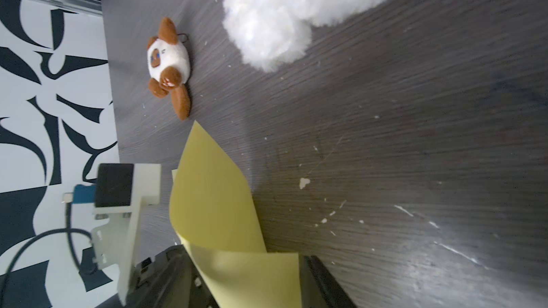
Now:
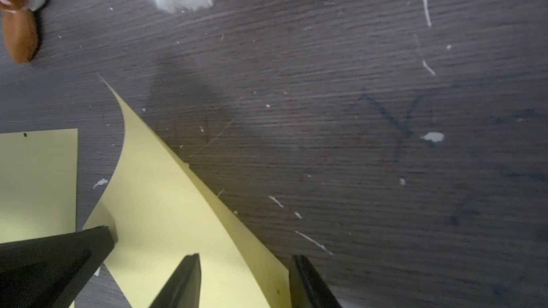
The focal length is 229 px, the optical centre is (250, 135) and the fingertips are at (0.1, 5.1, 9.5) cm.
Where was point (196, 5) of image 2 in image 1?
[292, 59]
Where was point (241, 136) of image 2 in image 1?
[354, 149]
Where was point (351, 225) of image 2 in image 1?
[510, 237]
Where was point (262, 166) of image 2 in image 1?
[382, 176]
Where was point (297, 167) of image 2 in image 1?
[423, 175]
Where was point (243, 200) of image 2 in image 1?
[367, 210]
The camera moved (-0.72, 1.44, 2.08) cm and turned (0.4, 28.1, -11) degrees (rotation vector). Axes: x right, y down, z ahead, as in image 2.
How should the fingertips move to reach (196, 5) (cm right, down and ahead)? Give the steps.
Same point in image 1: (292, 59)
Lens distortion: small
Corrected for the turn = (292, 59) rotated by (-0.4, -28.1, 11) degrees = (192, 58)
Parallax in y = 58 - 5 = 53 px
Pixels from centre = 58 - 135 = -77 px
Depth = (focal length * move down - pixels from centre * move ahead) / parallax = (229 * 1.44 - (-77) * 2.08) / 53 = (329.76 - (-160.16)) / 53 = 489.92 / 53 = 9.2 cm
Right of the camera ~ -2.2 cm
Down from the camera ~ -4.9 cm
From the fingertips = (right, down, depth) - fingertips = (-2.2, -4.9, 9.2) - (0.1, 5.1, 9.5) = (-2.3, -10.0, -0.3) cm
Is that point where the fingertips would close? no
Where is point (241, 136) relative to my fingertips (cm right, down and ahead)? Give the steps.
Same point in image 1: (354, 149)
Lens distortion: small
Corrected for the turn = (354, 149) rotated by (-0.4, -28.1, 11) degrees = (232, 157)
Parallax in y = 157 - 136 = 21 px
Pixels from centre = 157 - 135 = 22 px
Depth = (focal length * move down - pixels from centre * move ahead) / parallax = (229 * 1.44 - 22 * 2.08) / 21 = (329.76 - 45.76) / 21 = 284 / 21 = 13.5 cm
Right of the camera = (x - centre x) * depth / focal length = (241 - 250) * 13.5 / 229 = -0.5 cm
Down from the camera = (y - centre y) * depth / focal length = (136 - 135) * 13.5 / 229 = 0.1 cm
From the fingertips = (right, down, depth) - fingertips = (-0.5, 0.1, 13.5) - (0.1, 5.1, 9.5) = (-0.6, -5.0, 4.0) cm
Is that point where the fingertips would close? no
